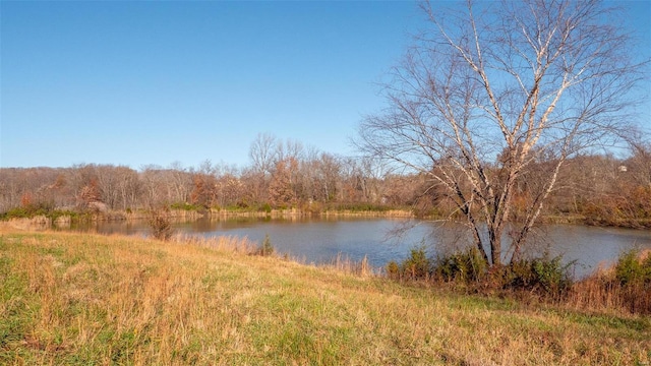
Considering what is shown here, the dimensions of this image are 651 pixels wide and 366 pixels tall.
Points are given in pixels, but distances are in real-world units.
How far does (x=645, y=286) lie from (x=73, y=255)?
41.6 feet

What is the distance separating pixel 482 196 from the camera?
409 inches

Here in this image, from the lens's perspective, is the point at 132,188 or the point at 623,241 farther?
the point at 132,188

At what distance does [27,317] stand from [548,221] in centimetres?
1088

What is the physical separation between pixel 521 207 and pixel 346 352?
801 cm

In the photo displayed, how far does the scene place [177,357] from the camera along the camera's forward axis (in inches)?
146

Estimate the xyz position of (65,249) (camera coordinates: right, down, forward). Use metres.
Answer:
(-6.11, 1.57, 9.25)

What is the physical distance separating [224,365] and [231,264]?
6.38 meters

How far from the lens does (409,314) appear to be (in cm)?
579

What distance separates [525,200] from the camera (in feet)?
33.8

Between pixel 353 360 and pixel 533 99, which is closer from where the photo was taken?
pixel 353 360

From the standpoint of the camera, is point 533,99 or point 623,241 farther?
point 623,241

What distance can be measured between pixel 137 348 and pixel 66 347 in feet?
2.02

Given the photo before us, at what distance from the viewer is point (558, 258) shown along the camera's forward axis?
31.0 feet

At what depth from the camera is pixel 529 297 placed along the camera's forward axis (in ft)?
28.9

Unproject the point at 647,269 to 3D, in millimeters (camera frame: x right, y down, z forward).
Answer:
(7597, 2052, 9289)

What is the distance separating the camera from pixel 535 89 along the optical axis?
32.4 feet

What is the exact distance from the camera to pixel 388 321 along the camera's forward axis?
527cm

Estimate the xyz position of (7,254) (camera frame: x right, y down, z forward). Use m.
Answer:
(-6.25, 1.41, 7.73)

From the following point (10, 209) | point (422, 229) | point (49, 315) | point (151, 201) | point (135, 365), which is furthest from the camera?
point (151, 201)

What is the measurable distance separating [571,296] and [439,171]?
4.29 m

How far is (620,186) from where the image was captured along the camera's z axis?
357 inches

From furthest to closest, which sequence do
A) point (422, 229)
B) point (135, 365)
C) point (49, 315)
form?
point (422, 229) → point (49, 315) → point (135, 365)
